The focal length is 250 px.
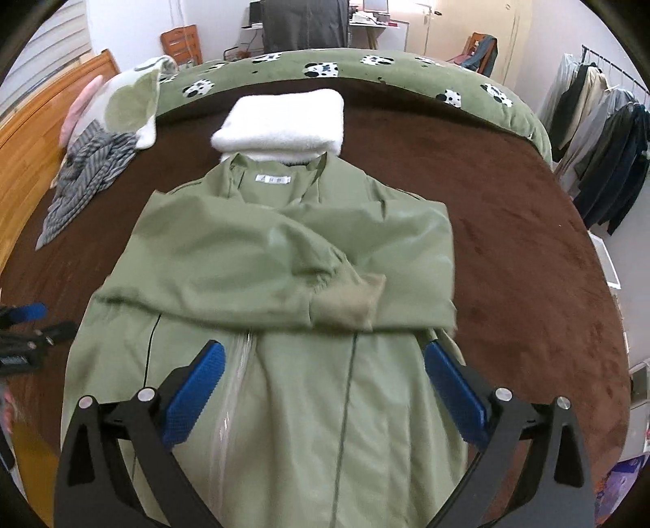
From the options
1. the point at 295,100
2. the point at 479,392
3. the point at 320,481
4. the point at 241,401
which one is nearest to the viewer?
the point at 479,392

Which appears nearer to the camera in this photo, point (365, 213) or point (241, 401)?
point (241, 401)

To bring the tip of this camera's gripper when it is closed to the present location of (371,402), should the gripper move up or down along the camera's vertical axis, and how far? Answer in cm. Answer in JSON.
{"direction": "down", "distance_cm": 9.3}

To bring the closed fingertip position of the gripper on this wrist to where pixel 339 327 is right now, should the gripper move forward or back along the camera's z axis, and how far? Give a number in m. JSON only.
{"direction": "forward", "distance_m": 0.135}

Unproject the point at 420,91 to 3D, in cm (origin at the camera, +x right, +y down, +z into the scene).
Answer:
(27.5, -50.6, 53.6)

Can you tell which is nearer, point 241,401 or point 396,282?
point 241,401

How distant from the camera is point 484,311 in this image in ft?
0.949

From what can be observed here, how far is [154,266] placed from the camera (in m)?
0.314

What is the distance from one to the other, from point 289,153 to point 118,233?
0.384m

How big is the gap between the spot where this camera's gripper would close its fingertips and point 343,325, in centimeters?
13.8

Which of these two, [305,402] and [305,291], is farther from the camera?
[305,291]

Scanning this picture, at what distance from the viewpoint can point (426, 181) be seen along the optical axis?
0.430 m

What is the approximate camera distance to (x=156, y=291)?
0.950ft

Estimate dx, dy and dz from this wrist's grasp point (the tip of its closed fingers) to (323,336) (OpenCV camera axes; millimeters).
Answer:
(0, 32, 130)

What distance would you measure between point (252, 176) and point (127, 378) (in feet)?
1.202

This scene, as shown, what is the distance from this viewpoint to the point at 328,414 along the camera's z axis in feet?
0.700

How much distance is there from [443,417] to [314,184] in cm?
34.6

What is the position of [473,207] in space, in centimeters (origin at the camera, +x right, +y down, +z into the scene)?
(27.9, -11.7, 39.4)

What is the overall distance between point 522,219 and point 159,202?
690 millimetres

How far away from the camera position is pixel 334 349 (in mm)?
251

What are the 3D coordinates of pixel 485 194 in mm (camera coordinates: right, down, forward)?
(330, -155, 416)

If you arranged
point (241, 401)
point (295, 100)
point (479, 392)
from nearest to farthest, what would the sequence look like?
point (479, 392)
point (241, 401)
point (295, 100)

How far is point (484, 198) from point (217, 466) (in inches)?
23.30

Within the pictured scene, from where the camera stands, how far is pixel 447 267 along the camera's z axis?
0.295 metres

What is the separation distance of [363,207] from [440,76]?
62.2 cm

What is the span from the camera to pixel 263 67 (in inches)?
21.64

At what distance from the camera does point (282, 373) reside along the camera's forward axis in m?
0.233
